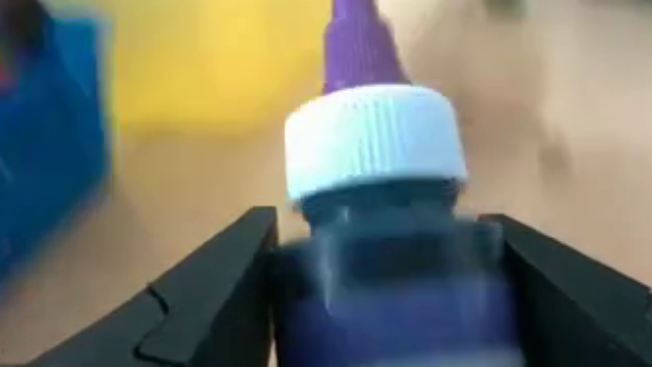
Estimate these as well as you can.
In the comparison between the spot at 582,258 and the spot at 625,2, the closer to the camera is the spot at 582,258.
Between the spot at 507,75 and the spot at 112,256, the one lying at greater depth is the spot at 507,75.
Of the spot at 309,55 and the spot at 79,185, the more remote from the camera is the spot at 309,55.
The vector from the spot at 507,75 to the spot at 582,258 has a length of 7 inches.
